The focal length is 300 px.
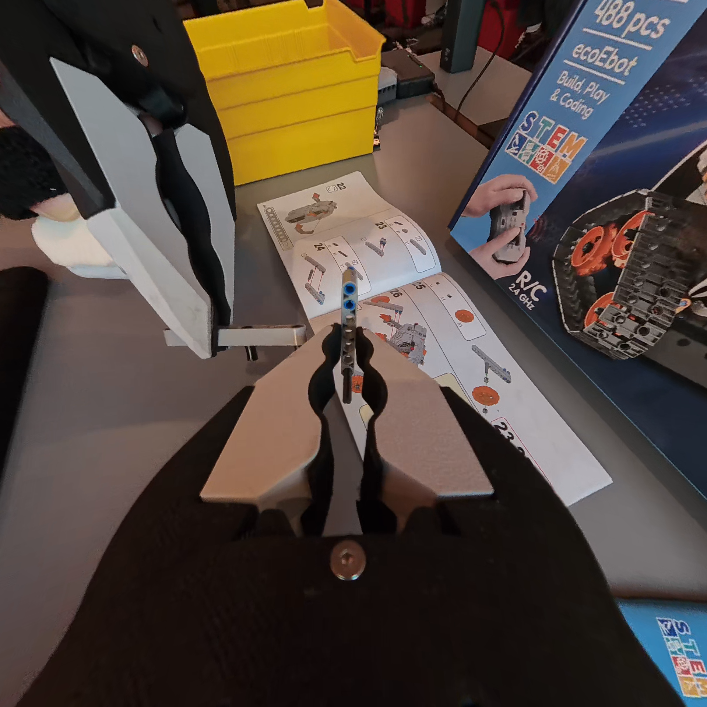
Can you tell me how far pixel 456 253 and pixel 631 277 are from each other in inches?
5.49

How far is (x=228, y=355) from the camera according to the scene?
23.4cm

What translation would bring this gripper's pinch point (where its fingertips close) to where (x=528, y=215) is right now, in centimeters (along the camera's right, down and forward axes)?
(11.7, -7.8, 4.2)

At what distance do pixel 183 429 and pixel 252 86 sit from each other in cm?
31.3

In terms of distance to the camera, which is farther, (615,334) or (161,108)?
(615,334)

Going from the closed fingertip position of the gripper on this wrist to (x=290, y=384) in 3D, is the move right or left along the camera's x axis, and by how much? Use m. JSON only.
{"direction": "left", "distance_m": 0.019}

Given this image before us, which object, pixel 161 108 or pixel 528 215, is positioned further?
pixel 528 215

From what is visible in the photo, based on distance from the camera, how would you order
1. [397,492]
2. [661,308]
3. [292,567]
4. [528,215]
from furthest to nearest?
[528,215] → [661,308] → [397,492] → [292,567]

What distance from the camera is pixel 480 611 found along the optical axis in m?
0.044

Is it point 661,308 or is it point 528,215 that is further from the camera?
point 528,215

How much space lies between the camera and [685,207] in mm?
135

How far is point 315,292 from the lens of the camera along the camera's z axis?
0.241 metres

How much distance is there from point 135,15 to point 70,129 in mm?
62

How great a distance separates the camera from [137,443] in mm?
202

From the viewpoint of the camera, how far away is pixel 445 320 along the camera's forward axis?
0.742 ft

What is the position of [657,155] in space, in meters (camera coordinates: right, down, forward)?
(0.144, -0.094, 0.140)

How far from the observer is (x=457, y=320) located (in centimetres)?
22.7

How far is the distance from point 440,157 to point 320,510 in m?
0.395

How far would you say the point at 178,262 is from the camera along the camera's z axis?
11.5 centimetres

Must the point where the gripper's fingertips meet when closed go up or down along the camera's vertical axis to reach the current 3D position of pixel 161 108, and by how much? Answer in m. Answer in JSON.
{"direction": "up", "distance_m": 0.090}

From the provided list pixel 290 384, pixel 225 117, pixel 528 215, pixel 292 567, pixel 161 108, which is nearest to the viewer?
pixel 292 567

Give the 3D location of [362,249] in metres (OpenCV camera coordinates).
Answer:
(0.007, -0.090, 0.256)

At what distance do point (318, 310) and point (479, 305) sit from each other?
131mm

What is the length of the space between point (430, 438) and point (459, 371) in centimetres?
14.3

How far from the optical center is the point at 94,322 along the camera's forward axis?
261 mm

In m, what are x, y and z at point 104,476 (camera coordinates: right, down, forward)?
(-0.161, 0.080, 0.192)

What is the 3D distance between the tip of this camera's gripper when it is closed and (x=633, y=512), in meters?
0.184
